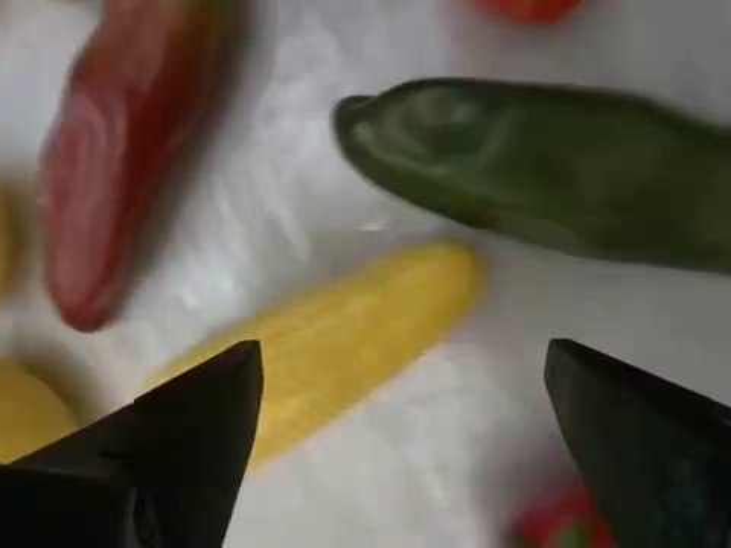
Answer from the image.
How much distance separates the camera from the corn located at (322,353)?
(A) 6.8cm
(B) 26.6cm
(C) 13.4cm
(D) 3.4cm
Answer: C
Depth of the point at (395,159) from the viewer?
(A) 9.4cm
(B) 13.3cm
Answer: B
how far behind the point at (215,72), depth-wise, is the point at (247,274)?
(A) 6.1cm
(B) 2.8cm
(C) 1.3cm
(D) 13.4cm
Answer: B
Find which of the point at (463,363) and the point at (692,233) lies farther from the camera.
(A) the point at (692,233)
(B) the point at (463,363)
Answer: B
For this image, determine the depth of the point at (134,513).
(A) 5.7cm
(B) 3.7cm
(C) 2.4cm
(D) 8.8cm
Answer: A
Tell me the distance from the camera to the point at (156,318).
(A) 17.9cm
(B) 35.7cm
Answer: A
Please give distance of the point at (215,72) from the corn located at (322,353).
(A) 4.1cm
(B) 8.7cm
Answer: B
